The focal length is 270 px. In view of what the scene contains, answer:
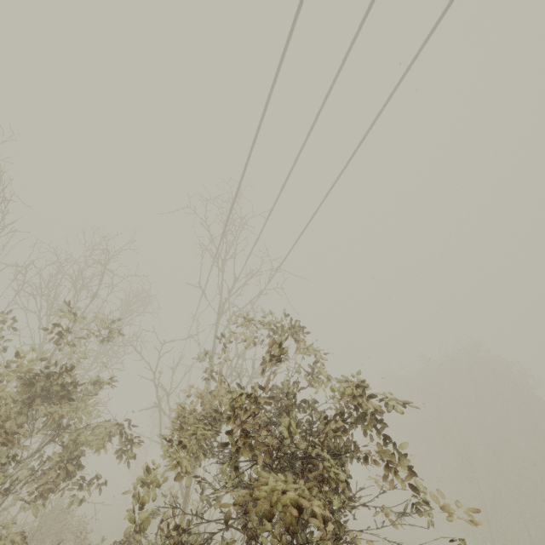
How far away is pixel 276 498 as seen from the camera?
6.63ft

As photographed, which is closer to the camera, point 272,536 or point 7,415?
point 272,536

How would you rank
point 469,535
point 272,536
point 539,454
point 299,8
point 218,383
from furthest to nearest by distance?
point 539,454 > point 469,535 > point 299,8 > point 218,383 > point 272,536

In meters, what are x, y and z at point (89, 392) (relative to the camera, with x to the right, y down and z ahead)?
(-3.67, 2.41, 5.48)

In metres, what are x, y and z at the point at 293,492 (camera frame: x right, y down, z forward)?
(0.16, 1.67, 2.06)

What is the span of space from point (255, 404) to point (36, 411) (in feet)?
13.0

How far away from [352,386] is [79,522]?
44.7 ft

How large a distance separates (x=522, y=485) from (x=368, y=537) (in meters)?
13.5

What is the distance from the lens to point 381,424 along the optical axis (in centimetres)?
273

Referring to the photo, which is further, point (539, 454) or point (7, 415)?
point (539, 454)

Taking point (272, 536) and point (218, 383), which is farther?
point (218, 383)

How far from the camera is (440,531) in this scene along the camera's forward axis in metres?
29.5

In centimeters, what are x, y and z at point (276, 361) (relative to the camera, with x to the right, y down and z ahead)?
(4, 83, 254)

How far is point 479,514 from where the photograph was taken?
23266 mm

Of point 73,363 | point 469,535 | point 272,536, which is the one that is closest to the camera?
point 272,536

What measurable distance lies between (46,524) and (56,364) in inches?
196

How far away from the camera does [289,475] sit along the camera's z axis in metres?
2.53

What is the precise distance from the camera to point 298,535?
108 inches

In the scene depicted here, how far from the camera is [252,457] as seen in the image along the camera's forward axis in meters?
2.64

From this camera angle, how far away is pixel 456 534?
29.4 metres

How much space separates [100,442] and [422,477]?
1263 inches

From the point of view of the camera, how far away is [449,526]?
29.8 meters

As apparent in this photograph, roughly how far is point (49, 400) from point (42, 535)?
620 cm
